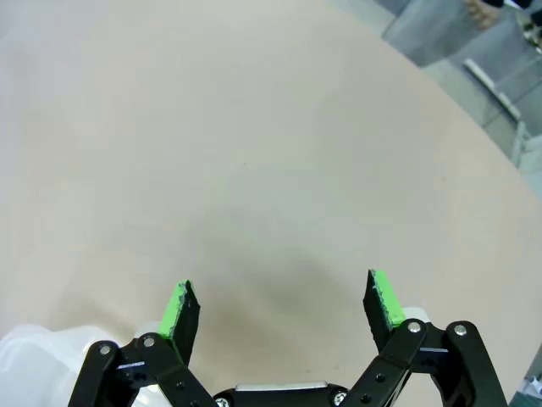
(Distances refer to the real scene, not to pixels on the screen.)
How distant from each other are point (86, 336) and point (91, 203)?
0.116 metres

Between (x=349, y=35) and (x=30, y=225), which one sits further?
(x=349, y=35)

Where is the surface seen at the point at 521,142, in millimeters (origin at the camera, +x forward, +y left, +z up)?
(1274, -1392, 377)

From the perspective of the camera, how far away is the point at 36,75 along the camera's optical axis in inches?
9.14

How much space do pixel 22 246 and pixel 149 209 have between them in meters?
0.137

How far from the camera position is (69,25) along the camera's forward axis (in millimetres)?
242

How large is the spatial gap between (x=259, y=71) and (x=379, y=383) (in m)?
0.262

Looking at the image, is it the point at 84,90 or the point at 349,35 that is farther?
the point at 349,35

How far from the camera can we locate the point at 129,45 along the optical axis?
249mm

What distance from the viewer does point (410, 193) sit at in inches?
10.60

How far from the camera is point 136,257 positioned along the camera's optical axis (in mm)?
231

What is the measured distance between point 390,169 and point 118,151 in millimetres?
243

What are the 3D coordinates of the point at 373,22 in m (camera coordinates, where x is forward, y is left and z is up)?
(1.152, -0.461, 0.843)

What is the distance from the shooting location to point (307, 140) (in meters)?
0.261

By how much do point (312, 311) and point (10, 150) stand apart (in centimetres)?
32.7

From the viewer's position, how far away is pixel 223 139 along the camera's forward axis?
0.251 meters

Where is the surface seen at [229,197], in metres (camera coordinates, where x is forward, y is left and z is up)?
(0.247, 0.034, 0.010)

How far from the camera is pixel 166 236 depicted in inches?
9.31

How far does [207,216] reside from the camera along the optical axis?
242mm
